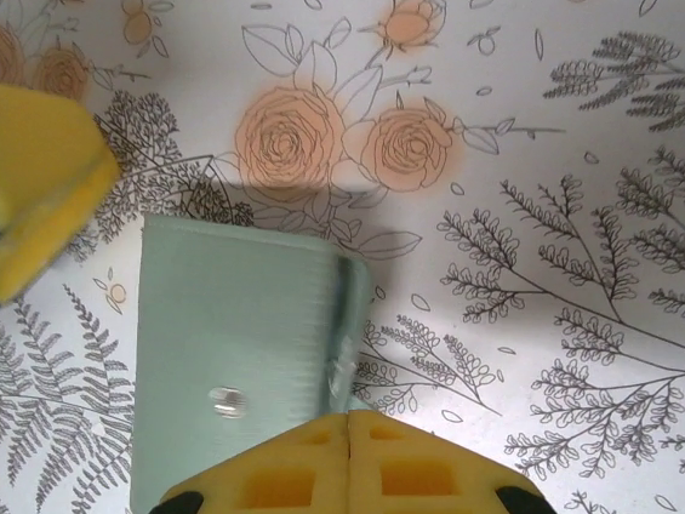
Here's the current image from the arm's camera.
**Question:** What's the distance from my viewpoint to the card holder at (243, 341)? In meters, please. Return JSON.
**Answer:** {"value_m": 0.135}

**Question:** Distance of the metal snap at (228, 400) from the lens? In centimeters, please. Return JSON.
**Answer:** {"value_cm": 13.9}

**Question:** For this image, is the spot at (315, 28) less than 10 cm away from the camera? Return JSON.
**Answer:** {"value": false}

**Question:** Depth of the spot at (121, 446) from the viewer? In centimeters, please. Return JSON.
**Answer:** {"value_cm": 19.0}

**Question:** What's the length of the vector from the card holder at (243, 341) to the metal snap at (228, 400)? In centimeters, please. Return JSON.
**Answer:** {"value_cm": 1.9}

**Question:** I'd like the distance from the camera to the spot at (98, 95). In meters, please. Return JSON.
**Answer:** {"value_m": 0.185}

